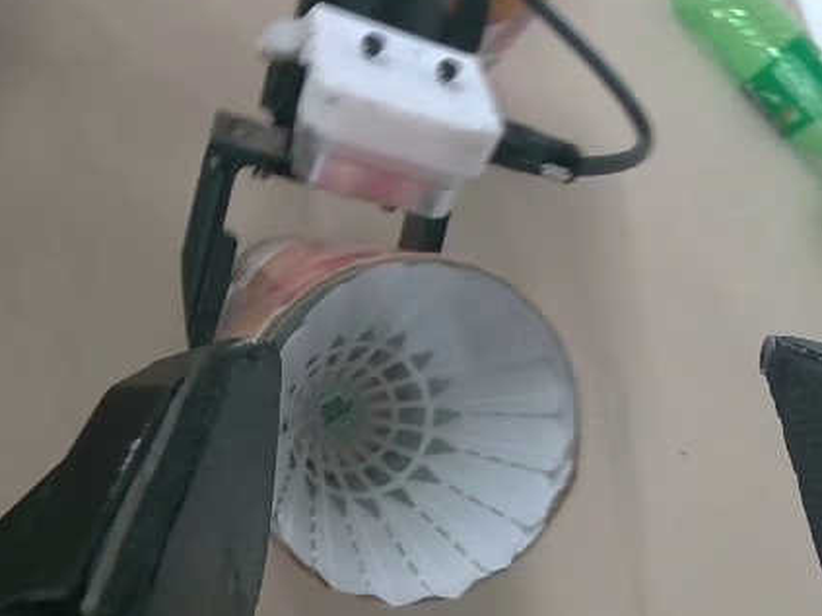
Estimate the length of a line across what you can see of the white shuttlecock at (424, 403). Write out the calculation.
Physical size ~ 6.6 cm
Edges: (423, 255), (426, 599)
Apparent size = sqrt((426 - 423)**2 + (599 - 255)**2) = 344 px
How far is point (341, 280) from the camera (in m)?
0.149
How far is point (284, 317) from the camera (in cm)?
14.6
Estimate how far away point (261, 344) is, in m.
0.098
